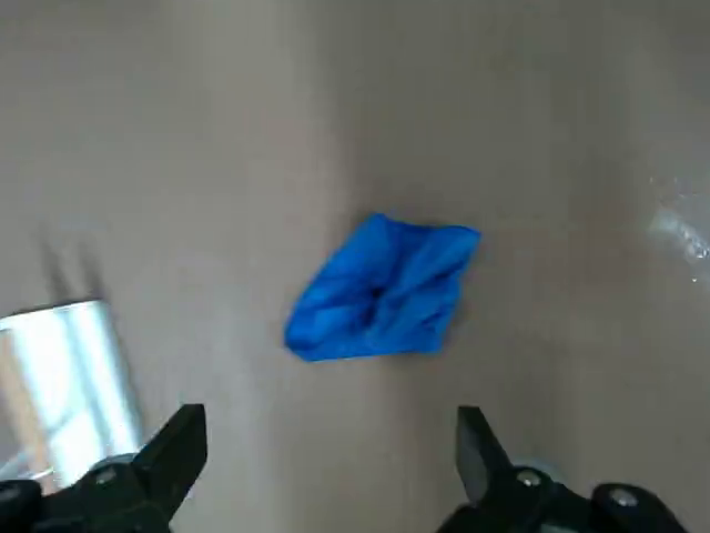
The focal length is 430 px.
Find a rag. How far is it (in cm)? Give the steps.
Location: (383, 289)
Edge pixels: (319, 271), (452, 316)
Span in pixels = √((452 − 319)² + (316 − 271)²) = 140 px
Physical span ≈ 14.4 cm
Depth = focal length × physical span / span in pixels = 430 × 14.4 / 140 = 44.2 cm
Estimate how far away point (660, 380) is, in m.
0.47
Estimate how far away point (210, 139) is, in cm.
41.3
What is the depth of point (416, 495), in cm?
47.8
